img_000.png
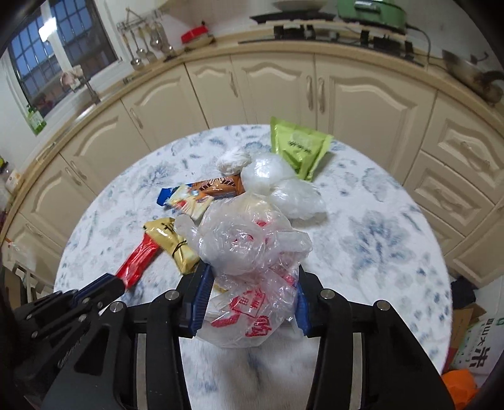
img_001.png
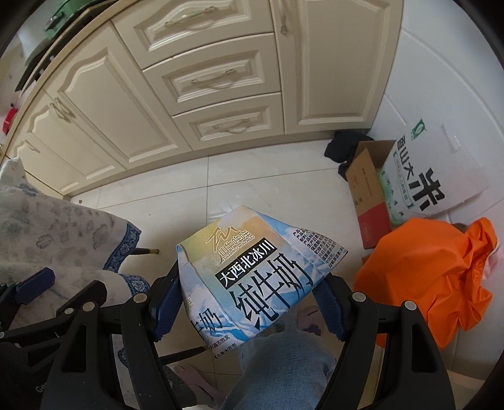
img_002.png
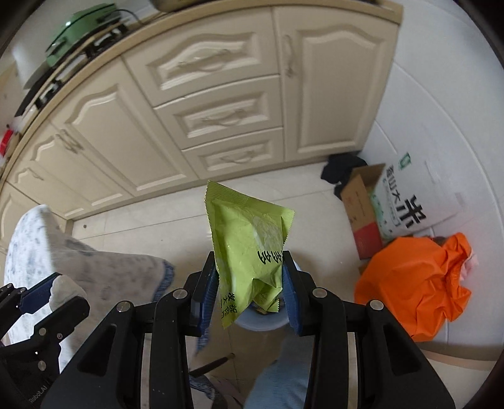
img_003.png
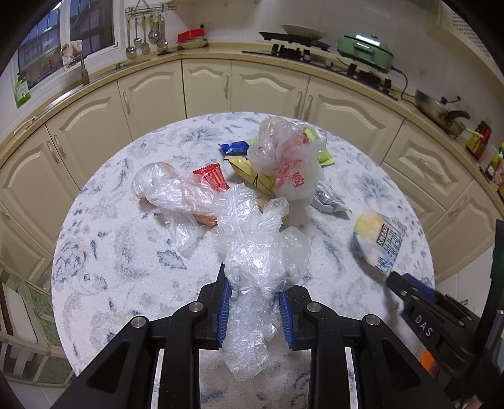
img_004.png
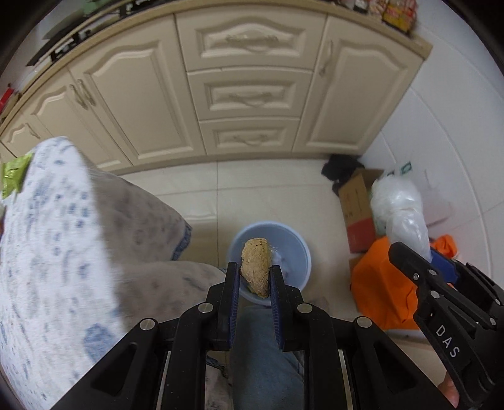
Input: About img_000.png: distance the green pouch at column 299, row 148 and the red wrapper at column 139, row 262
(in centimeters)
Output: 21.5
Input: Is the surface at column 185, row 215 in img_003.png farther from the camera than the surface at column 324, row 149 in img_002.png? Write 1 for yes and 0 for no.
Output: 0
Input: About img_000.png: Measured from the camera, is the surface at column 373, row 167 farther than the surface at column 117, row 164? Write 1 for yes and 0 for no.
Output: 0
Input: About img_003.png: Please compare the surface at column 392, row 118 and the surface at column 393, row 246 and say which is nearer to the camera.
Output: surface at column 393, row 246
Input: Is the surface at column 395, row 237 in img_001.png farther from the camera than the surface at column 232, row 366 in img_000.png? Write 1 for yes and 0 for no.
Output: 1
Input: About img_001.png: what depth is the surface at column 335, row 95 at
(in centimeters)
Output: 56.2
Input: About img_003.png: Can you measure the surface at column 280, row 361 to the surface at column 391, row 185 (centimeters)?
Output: 33.4
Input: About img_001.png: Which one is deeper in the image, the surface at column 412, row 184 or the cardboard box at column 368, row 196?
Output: cardboard box at column 368, row 196
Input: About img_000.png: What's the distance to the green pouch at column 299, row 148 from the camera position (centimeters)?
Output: 19.8
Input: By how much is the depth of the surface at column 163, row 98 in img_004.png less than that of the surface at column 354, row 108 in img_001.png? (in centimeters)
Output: 8.0
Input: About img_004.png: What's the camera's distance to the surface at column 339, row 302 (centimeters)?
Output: 74.6
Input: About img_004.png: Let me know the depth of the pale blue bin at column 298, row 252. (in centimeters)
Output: 61.2
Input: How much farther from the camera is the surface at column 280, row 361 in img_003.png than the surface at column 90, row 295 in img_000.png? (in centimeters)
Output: 2.8
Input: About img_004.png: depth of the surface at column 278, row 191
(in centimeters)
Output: 91.5
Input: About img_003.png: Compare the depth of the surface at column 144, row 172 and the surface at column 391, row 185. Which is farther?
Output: surface at column 391, row 185
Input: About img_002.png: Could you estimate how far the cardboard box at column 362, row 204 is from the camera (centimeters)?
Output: 64.0
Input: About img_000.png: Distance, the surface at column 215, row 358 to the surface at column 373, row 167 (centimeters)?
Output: 26.4
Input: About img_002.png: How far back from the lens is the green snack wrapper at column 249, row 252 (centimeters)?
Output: 9.8
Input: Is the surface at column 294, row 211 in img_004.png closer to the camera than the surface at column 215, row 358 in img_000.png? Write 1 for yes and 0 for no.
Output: 0
